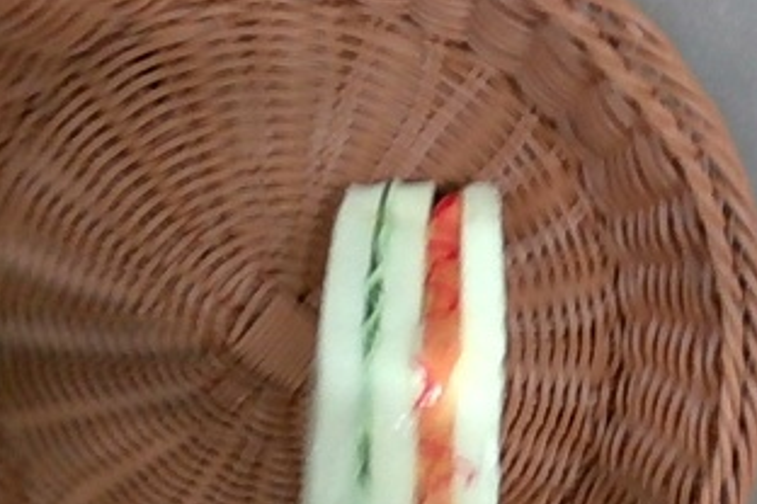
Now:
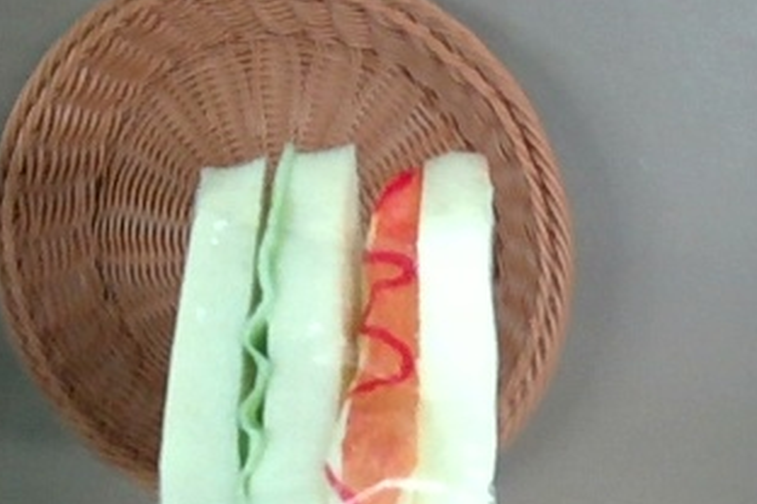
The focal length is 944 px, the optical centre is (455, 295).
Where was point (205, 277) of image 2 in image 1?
moved
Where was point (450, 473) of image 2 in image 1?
moved
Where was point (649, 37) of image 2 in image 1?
out of view
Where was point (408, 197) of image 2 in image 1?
moved
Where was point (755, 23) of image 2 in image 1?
out of view
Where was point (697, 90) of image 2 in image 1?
out of view
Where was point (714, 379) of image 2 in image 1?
out of view
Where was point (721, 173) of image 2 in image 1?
out of view
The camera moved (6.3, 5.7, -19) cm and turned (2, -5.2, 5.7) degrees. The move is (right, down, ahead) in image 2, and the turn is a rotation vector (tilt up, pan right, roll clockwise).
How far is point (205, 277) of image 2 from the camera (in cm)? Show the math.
Match in image 1: it moved, so can't triangulate
Estimated depth ≈ 13.8 cm
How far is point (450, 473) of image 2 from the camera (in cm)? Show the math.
Match in image 1: it moved, so can't triangulate
Estimated depth ≈ 12.5 cm
